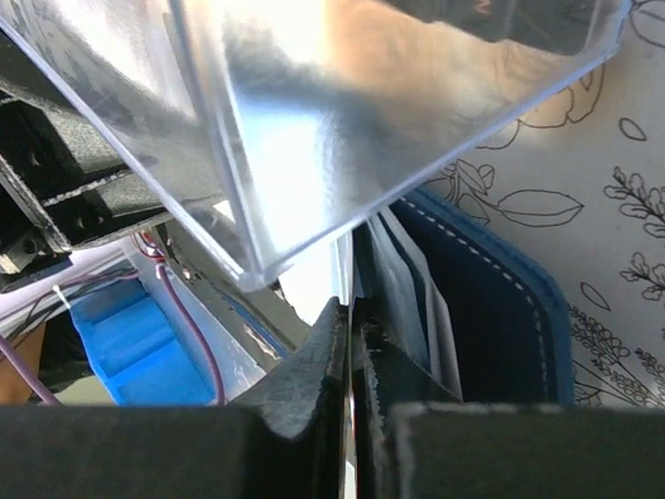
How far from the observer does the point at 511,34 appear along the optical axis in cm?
8.6

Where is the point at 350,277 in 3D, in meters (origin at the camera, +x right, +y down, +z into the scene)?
(0.005, 0.007, 0.141)

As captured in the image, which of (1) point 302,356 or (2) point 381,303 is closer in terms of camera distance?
(1) point 302,356

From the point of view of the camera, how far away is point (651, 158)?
0.081 m

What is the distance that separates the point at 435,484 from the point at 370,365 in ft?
0.211

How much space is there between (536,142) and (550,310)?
3.7 cm

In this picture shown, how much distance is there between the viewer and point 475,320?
5.22 inches

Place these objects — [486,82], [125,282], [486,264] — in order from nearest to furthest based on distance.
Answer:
[486,82]
[486,264]
[125,282]

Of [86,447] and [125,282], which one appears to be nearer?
[86,447]

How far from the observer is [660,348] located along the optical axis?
0.321 feet

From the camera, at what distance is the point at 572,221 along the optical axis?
10.0 centimetres

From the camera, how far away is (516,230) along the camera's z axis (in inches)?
4.48

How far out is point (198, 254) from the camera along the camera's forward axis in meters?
0.385

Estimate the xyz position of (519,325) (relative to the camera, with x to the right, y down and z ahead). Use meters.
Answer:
(0.042, 0.017, 0.121)

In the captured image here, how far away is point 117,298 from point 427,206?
0.833 m

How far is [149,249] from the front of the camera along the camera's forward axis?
1.862 feet

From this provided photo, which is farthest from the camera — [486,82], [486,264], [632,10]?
[486,264]

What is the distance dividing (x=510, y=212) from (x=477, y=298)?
25 mm

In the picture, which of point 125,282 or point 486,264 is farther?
point 125,282

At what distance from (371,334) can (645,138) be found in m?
0.061

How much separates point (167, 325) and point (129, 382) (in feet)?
0.314

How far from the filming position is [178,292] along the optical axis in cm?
55.4

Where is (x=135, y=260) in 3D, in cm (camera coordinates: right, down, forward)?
(-27.8, 1.6, 78.2)
